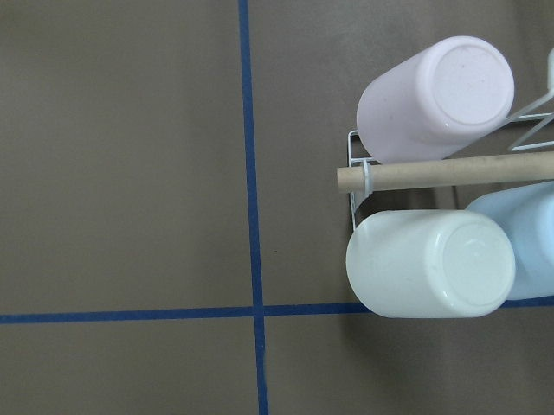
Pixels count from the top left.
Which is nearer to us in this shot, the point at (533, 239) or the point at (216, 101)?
The point at (533, 239).
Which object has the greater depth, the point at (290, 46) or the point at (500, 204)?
The point at (290, 46) is further.
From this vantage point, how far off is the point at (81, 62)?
About 0.433 metres.
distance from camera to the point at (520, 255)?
About 0.215 metres.
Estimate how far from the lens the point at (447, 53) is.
About 0.217 metres.
